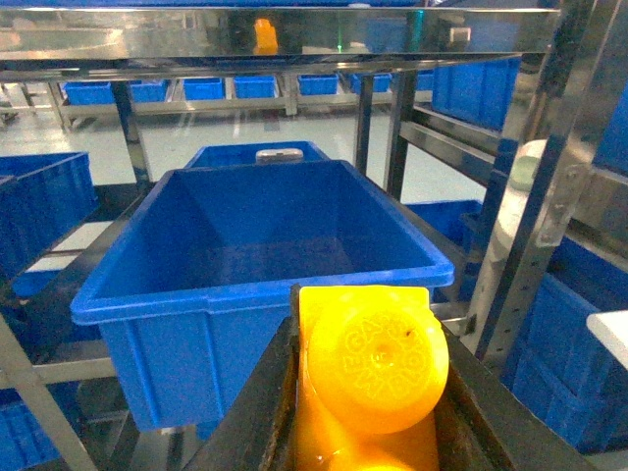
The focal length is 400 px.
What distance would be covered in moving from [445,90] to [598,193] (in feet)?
2.43

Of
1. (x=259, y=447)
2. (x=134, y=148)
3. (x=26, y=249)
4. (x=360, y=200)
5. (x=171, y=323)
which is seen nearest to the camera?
(x=259, y=447)

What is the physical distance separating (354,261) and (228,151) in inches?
25.52

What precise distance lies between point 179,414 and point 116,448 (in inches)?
21.12

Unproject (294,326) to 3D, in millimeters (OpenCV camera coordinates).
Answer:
(-6, 17, 81)

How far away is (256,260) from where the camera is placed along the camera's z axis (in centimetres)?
77.5

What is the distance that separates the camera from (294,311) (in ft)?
0.29

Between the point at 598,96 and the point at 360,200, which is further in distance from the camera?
the point at 360,200

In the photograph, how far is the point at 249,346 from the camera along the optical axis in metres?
0.38

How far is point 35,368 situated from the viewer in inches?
20.65

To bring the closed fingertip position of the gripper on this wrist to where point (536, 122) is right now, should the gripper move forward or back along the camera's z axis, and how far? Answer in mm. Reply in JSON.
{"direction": "forward", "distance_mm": 361}

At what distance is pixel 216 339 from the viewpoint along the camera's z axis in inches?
14.51

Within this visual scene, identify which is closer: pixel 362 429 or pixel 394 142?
pixel 362 429

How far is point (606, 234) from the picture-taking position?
1.769 feet

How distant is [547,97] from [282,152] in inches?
28.89

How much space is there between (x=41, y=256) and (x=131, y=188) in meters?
0.38

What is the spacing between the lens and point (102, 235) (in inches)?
31.62

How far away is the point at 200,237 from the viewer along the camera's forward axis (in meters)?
0.81

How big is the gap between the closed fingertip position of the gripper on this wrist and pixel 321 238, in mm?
759

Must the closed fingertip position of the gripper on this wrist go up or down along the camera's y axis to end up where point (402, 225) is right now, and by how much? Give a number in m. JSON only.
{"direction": "up", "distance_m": 0.046}

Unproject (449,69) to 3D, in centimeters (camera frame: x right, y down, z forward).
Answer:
(35.0, -48.5, 108.4)

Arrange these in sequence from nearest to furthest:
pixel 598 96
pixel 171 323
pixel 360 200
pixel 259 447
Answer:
1. pixel 259 447
2. pixel 171 323
3. pixel 598 96
4. pixel 360 200

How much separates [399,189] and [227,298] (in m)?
1.01

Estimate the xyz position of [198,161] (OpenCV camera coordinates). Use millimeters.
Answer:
(-328, -218, 1036)

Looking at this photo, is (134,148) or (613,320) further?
(134,148)

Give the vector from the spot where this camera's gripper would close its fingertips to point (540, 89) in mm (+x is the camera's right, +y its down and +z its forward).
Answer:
(235, -197, 340)

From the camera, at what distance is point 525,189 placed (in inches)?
20.09
